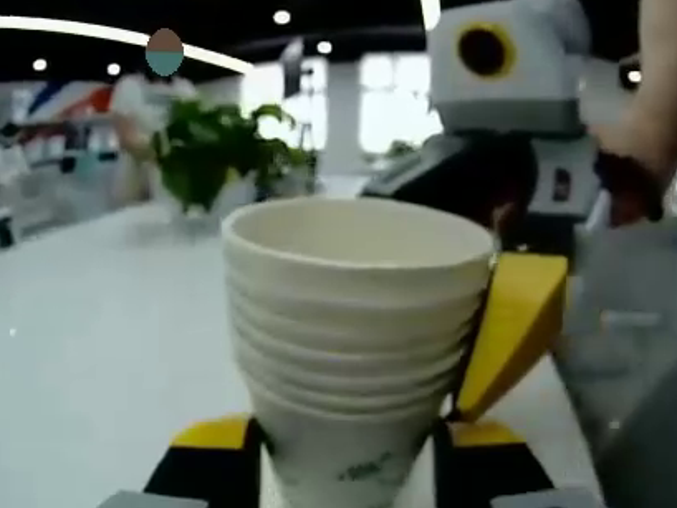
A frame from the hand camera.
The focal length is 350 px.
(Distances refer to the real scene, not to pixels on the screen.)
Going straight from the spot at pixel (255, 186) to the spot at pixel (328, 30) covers 4.50 m.
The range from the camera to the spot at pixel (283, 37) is 4.44 m.
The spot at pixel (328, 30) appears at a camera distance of 4.19 m.
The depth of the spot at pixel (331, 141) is 5.35 m.
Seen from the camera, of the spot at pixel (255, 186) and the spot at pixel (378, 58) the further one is the spot at pixel (378, 58).
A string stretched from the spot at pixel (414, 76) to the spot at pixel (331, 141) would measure 1.67 m.
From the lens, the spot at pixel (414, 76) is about 4.85 m away.
